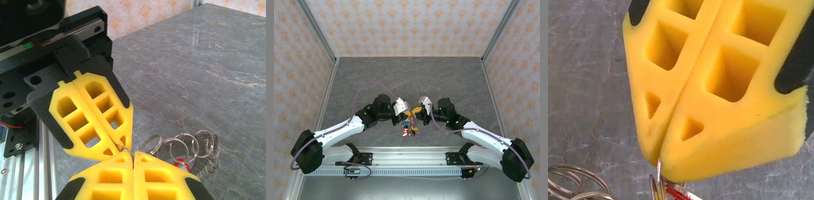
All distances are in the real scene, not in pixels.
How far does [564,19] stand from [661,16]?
0.326 meters

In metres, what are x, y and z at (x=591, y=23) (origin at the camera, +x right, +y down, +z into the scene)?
(-0.102, -0.087, 0.373)

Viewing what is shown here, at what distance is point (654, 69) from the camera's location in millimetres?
82

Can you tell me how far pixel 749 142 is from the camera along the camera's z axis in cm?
7.6

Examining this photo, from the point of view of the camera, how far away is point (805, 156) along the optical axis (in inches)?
11.65

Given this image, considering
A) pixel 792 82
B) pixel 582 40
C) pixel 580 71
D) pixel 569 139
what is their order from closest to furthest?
pixel 792 82, pixel 569 139, pixel 580 71, pixel 582 40

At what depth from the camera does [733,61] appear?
0.076 metres

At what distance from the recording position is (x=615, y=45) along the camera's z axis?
357 millimetres

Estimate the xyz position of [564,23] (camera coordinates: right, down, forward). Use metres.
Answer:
(-0.132, -0.087, 0.370)

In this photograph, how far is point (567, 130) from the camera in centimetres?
29.0

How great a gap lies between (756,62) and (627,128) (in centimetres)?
23.7

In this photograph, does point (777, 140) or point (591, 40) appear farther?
point (591, 40)

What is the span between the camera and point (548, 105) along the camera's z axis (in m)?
0.303

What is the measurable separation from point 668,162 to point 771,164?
8.96 inches

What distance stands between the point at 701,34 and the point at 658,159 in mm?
32

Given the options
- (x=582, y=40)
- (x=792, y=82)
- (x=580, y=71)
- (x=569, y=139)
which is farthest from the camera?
(x=582, y=40)

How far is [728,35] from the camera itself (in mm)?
74

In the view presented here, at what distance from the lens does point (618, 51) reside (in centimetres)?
35.1

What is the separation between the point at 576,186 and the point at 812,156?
20.3 centimetres

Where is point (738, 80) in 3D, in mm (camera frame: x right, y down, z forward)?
(14, -5, 80)

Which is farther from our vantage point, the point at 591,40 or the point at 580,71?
the point at 591,40
